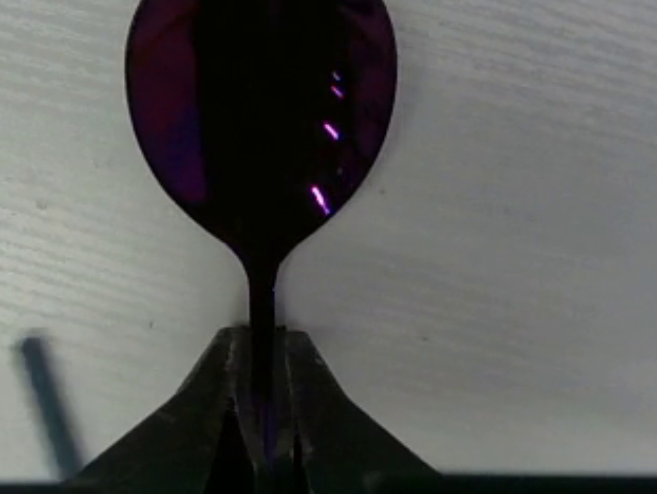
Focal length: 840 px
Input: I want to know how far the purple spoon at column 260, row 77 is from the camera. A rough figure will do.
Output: 12cm
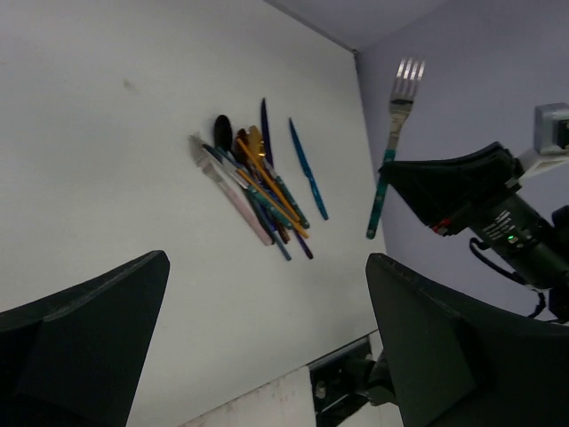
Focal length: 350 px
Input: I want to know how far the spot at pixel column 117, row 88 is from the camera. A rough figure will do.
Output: 43cm
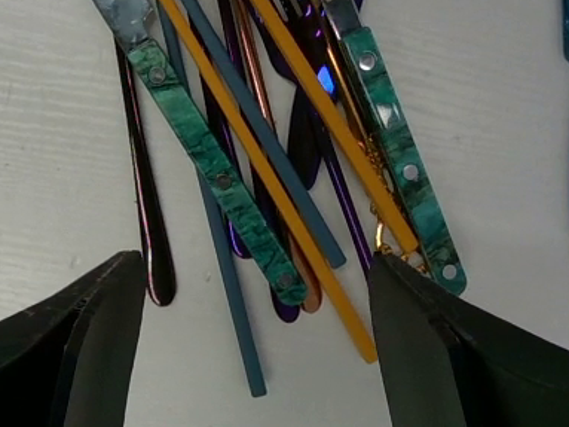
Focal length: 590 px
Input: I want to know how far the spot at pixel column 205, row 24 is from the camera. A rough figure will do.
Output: 21cm
